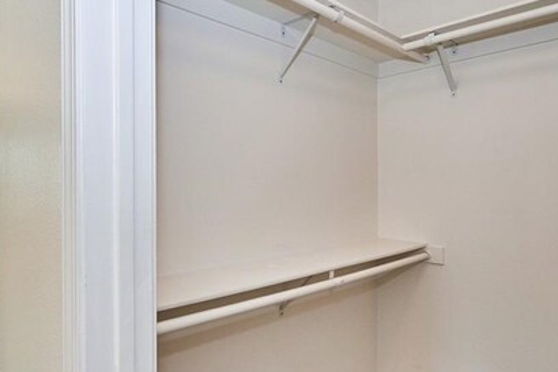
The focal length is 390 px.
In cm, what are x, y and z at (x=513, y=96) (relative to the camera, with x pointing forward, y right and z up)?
(183, 102, 39)

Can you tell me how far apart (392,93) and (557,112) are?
74 cm

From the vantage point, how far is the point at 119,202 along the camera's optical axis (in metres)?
0.64

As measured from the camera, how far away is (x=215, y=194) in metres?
1.45

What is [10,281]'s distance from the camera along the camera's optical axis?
1.09 metres

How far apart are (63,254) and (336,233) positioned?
4.77ft

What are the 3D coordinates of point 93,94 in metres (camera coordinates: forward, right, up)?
(0.62, -0.30, 0.14)

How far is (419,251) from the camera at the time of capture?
208 cm

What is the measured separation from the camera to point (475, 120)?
1935 mm

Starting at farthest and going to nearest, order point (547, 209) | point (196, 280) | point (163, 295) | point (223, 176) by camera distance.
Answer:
point (547, 209)
point (223, 176)
point (196, 280)
point (163, 295)

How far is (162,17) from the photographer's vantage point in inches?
50.6

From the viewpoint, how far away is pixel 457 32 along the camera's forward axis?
1.63 m

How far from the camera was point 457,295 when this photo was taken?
77.6 inches

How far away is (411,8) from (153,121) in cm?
185

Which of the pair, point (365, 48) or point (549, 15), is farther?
point (365, 48)

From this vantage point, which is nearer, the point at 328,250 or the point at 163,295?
the point at 163,295

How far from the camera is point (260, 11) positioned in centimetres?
157

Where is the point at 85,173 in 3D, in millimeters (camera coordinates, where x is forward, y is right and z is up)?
(607, -310, 19)

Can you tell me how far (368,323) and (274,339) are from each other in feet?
2.42

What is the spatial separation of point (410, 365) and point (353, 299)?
19.0 inches

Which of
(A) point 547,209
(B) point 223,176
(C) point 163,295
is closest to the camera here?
(C) point 163,295

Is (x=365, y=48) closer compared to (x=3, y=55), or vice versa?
(x=3, y=55)

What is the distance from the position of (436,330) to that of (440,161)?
86cm
